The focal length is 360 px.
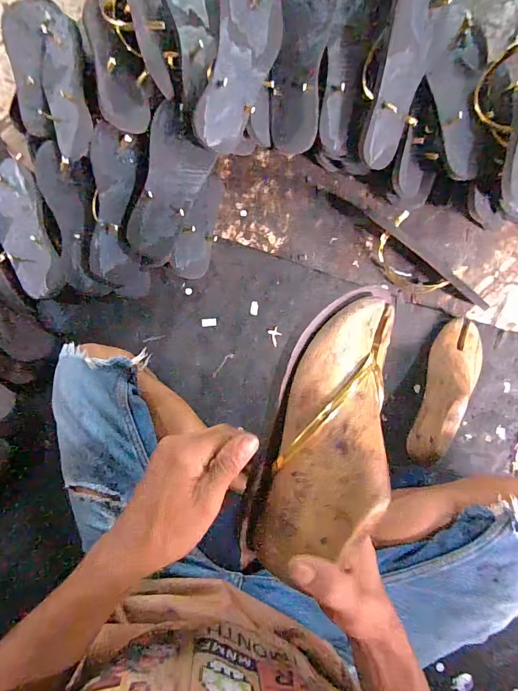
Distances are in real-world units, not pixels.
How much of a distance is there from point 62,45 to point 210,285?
42.9cm

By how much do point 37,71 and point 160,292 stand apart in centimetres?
41.0

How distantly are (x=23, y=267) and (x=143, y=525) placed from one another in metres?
0.475

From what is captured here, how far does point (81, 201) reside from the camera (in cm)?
59.6

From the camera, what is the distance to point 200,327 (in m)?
0.644

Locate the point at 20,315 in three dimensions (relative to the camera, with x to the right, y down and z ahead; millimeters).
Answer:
(-387, -44, 611)

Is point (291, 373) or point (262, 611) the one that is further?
point (262, 611)

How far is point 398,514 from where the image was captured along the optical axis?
0.458 m

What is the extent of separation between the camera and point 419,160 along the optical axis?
0.626m

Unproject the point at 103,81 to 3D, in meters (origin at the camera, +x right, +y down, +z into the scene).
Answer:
(-0.227, -0.383, 0.584)

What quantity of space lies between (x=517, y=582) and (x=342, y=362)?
1.117 ft

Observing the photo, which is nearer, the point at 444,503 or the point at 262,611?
the point at 262,611

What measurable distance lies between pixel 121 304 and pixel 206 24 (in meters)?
0.441

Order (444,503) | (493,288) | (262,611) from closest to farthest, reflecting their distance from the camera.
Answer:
(262,611)
(444,503)
(493,288)

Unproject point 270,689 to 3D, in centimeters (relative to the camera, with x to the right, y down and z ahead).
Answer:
(0.9, 26.8, 25.8)

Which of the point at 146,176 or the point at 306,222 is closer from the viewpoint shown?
the point at 146,176

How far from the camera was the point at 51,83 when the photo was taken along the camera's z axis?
0.642 metres

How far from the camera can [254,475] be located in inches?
12.10

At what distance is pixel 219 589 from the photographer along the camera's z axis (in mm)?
382

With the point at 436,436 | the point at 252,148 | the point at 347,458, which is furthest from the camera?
the point at 252,148

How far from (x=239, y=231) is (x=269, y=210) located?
6.9 cm

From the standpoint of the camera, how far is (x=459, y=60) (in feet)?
1.916

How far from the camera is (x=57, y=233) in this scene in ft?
1.913
